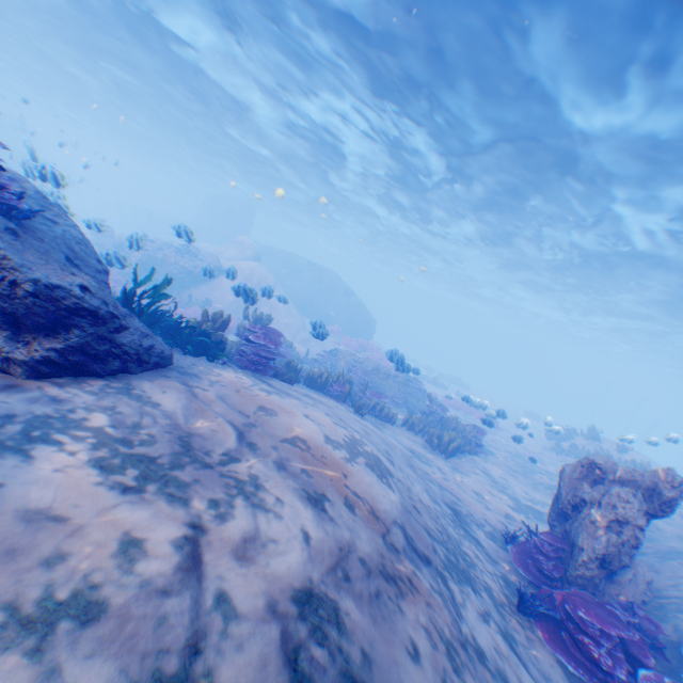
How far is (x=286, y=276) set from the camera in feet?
112

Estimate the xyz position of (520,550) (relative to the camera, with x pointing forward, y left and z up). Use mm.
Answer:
(7059, -3695, -4312)

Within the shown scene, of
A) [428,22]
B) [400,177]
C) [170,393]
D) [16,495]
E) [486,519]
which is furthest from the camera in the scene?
[400,177]

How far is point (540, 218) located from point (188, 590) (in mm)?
23785

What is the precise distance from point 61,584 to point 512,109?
16.8m

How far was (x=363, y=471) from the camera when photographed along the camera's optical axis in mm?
4820

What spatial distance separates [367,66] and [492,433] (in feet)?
62.3

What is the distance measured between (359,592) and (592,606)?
468 centimetres

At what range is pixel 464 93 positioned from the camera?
42.6 ft

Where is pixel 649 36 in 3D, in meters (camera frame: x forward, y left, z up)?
(8.64, -7.79, 7.71)

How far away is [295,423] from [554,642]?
193 inches

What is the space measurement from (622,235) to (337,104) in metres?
16.5

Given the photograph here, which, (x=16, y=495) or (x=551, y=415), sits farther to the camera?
(x=551, y=415)

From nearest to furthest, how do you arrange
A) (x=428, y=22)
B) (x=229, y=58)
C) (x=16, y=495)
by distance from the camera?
1. (x=16, y=495)
2. (x=428, y=22)
3. (x=229, y=58)

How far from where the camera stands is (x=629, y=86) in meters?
10.1

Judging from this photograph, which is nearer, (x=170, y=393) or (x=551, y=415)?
(x=170, y=393)

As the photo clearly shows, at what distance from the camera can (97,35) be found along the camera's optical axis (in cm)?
2000

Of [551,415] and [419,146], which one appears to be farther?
[551,415]

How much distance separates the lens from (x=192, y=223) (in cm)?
4303

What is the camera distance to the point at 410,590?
135 inches

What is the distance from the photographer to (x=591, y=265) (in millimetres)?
23828

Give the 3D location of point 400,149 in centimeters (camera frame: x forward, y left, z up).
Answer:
(1892, -328, 1061)

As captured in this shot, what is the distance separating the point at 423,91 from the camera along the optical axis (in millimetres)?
13750
